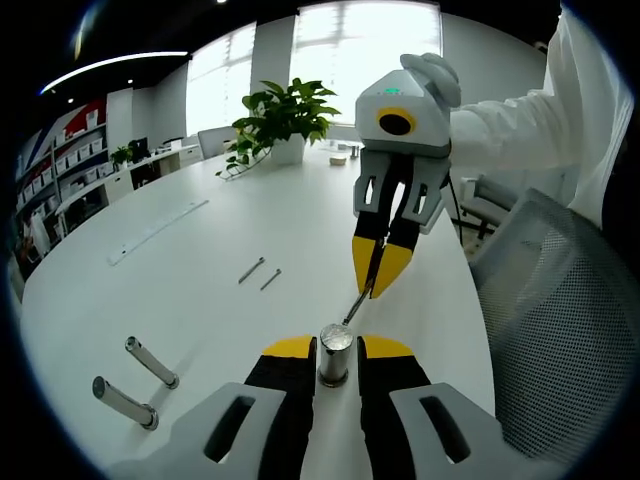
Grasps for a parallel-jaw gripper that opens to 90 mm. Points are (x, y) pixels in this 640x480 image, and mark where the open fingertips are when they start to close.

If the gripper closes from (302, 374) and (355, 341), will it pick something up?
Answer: Yes

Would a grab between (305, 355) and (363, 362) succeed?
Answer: Yes

